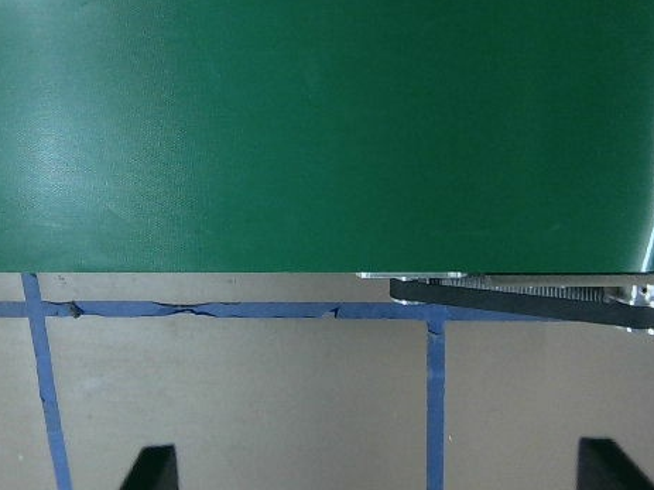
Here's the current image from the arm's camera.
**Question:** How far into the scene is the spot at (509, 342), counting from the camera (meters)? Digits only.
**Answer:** 0.37

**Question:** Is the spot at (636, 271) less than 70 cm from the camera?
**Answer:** yep

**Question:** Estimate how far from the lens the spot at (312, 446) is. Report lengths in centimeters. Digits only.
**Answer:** 40

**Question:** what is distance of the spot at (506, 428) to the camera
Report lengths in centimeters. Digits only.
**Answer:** 38

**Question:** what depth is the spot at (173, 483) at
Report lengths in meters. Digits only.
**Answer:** 0.14

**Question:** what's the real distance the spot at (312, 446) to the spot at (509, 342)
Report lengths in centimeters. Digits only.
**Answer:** 14

